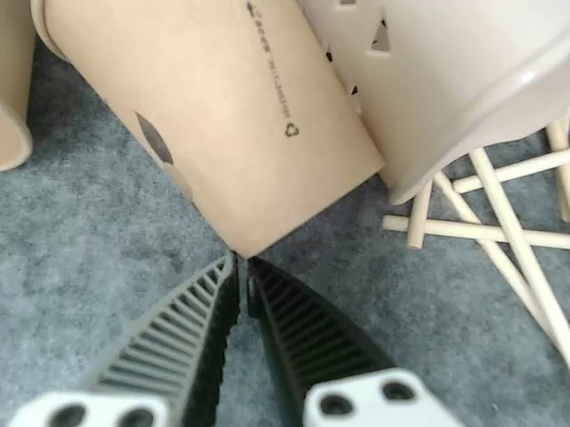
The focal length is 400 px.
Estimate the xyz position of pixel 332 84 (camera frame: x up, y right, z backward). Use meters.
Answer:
(0.038, 0.014, -0.115)

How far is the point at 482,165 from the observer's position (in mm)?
153

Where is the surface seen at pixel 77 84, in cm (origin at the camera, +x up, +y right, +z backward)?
(5.1, -8.0, -15.6)

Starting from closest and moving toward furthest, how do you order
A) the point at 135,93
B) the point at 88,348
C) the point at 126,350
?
the point at 126,350, the point at 135,93, the point at 88,348

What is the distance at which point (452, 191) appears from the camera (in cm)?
15.8

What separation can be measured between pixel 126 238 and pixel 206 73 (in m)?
0.070

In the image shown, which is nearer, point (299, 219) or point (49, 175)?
point (299, 219)

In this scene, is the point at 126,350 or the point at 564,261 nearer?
the point at 126,350

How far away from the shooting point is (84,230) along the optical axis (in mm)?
143

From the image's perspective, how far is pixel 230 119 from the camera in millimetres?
105

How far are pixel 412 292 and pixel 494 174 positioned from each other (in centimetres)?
5.4

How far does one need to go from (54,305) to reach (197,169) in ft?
0.241

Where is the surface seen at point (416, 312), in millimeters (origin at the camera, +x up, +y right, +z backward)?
(-35, 47, -146)

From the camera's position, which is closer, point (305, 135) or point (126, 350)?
point (126, 350)

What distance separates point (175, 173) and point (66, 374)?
7.7cm

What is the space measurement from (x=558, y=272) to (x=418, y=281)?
5.6cm

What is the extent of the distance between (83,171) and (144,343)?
8.5cm

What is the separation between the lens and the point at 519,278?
0.489 feet

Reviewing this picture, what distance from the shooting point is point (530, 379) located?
0.144 meters

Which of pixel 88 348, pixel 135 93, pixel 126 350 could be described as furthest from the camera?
pixel 88 348

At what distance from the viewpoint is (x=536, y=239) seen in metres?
0.151

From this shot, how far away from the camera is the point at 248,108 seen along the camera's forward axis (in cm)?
10.5

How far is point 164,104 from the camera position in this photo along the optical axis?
10.6 centimetres
